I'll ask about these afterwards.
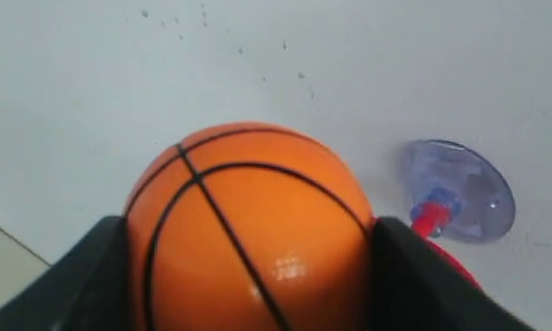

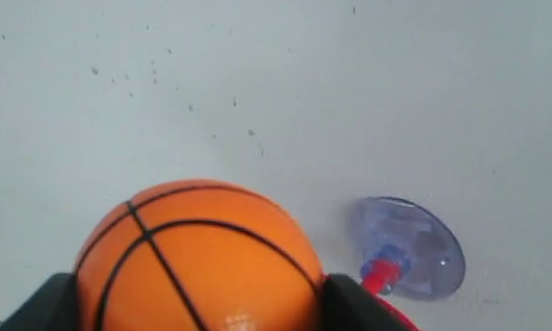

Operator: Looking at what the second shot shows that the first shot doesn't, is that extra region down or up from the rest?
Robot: up
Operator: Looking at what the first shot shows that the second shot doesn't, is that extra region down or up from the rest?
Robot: down
